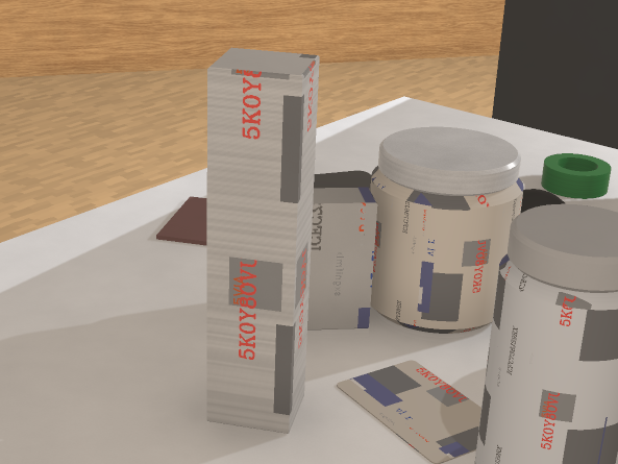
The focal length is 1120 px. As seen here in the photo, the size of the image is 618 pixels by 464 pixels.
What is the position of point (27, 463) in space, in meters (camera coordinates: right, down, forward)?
(-0.134, 0.110, 0.527)

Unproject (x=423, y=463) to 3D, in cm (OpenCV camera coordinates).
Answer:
(5.6, 11.2, 54.1)

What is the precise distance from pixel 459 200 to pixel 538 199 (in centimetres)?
11.0

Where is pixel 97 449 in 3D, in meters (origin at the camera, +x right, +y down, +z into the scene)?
(-0.103, 0.106, 0.539)

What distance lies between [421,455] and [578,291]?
15.5cm

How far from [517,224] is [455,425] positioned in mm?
160

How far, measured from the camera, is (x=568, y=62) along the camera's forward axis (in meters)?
1.221

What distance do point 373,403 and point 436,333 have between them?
9.1cm

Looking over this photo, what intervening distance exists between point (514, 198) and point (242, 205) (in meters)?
0.195

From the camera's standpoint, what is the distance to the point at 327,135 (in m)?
0.995

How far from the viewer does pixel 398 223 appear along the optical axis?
0.641 metres

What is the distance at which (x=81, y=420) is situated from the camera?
22.13 inches

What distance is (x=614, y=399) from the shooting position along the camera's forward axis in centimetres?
44.6

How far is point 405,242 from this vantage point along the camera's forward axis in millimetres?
642

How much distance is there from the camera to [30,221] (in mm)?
2562

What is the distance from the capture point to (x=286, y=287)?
0.527 meters

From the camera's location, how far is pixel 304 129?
505mm
